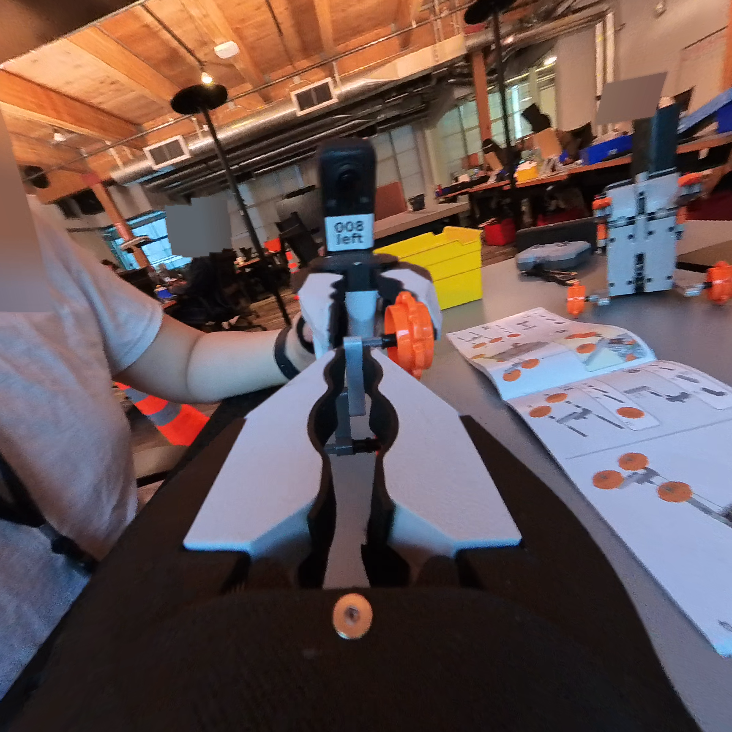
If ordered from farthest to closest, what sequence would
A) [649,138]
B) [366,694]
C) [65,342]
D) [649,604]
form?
[649,138] > [65,342] > [649,604] > [366,694]

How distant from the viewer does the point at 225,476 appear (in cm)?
7.6

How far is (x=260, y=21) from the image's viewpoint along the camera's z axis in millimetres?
4549

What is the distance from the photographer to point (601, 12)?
526.5cm

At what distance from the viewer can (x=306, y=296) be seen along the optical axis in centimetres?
20.8

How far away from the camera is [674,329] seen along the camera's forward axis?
0.316 m

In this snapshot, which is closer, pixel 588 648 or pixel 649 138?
pixel 588 648

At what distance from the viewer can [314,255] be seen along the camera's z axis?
215.3 cm

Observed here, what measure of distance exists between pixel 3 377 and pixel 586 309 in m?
0.556

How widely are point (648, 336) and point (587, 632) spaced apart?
355mm

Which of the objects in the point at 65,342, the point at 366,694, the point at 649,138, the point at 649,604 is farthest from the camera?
the point at 649,138

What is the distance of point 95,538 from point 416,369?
1.051 ft

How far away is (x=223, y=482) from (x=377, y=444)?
0.086 metres

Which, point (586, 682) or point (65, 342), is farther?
point (65, 342)

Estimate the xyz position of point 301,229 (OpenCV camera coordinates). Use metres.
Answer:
(-0.375, -0.783, 1.985)

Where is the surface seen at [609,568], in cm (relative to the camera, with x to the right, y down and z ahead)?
(4.3, 3.6, 5.9)

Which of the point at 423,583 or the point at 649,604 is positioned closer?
the point at 423,583

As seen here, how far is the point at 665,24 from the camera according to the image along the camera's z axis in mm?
4710

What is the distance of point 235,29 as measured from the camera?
4469mm

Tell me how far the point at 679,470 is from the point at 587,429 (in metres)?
0.050

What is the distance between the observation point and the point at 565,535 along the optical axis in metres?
0.065

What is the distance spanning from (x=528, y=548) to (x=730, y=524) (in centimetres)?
17.0

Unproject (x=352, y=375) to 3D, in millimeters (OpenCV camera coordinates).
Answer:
(-6, 4, 146)
